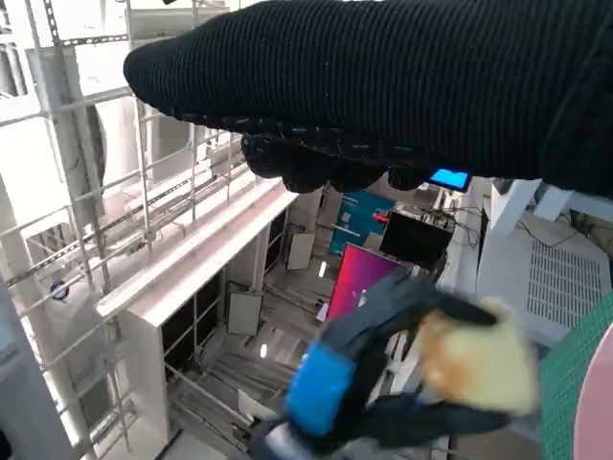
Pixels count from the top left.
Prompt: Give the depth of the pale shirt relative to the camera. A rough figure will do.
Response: No pale shirt visible

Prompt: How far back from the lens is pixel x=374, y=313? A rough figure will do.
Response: Roughly 213 mm

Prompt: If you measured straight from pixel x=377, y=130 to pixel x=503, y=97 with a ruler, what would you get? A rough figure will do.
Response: Roughly 30 mm

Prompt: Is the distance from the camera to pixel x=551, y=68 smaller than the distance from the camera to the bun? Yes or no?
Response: Yes

